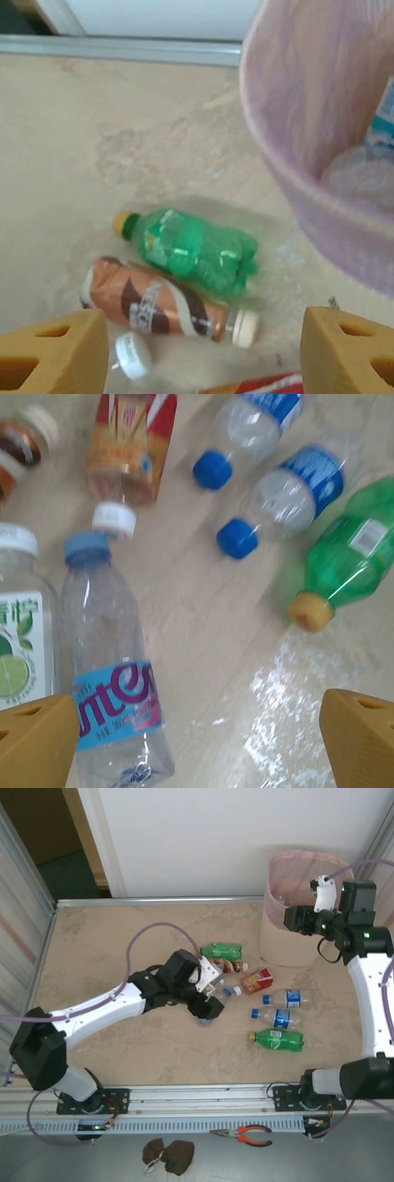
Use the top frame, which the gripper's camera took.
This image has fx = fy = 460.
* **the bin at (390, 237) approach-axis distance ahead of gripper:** 4.3 cm.
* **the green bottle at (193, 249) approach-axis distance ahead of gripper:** 27.4 cm.
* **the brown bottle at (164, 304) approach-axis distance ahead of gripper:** 23.7 cm.
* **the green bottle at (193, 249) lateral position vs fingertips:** Left by 1.2 cm.
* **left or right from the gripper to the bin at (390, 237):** Right.
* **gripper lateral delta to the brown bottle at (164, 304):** Left by 3.7 cm.
